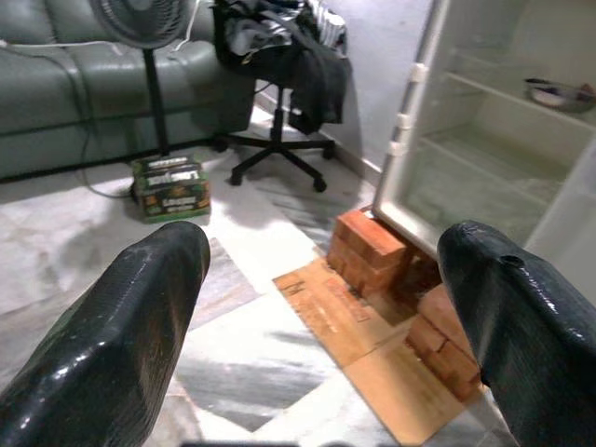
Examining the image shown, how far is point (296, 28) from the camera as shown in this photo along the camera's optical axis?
124.1cm

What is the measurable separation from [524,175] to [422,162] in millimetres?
256

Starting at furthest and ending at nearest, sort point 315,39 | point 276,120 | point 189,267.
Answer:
1. point 276,120
2. point 315,39
3. point 189,267

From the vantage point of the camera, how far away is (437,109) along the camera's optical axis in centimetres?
100.6

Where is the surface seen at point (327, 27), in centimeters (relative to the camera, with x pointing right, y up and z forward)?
(9.4, 73.0, 139.4)

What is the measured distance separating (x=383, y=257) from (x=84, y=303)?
1.018 meters

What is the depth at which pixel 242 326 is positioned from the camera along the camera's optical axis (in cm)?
102.4

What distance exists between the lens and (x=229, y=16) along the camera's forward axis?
3.954ft

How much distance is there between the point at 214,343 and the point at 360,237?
49.4 cm

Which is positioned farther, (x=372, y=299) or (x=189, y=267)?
(x=372, y=299)

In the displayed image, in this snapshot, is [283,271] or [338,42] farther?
[338,42]

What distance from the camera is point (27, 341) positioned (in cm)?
91.8

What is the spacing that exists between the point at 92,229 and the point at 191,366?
631mm

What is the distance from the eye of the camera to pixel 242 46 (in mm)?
1240

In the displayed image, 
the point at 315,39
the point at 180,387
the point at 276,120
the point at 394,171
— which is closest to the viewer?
the point at 180,387

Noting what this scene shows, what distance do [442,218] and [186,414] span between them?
2.689 feet

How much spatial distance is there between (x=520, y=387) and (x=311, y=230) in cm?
131.6

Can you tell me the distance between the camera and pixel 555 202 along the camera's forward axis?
617 millimetres

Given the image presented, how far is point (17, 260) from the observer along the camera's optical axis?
1108mm

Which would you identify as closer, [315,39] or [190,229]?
[190,229]

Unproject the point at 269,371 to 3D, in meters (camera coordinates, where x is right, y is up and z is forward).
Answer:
(-0.081, -0.369, 0.932)

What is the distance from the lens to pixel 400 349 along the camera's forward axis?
1019mm

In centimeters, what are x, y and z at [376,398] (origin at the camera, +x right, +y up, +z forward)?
(18.1, -42.5, 90.7)
